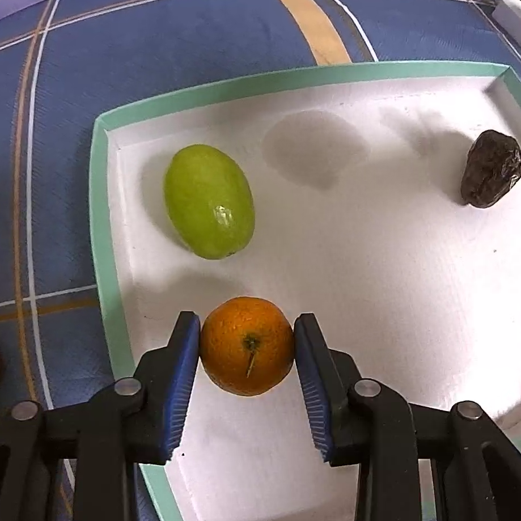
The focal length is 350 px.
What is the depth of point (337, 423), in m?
0.066
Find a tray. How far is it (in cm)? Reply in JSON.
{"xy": [449, 302], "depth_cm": 15.8}
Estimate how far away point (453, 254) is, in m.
0.167
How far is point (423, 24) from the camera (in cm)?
23.3
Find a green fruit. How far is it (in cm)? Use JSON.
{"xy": [207, 190], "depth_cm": 13.8}
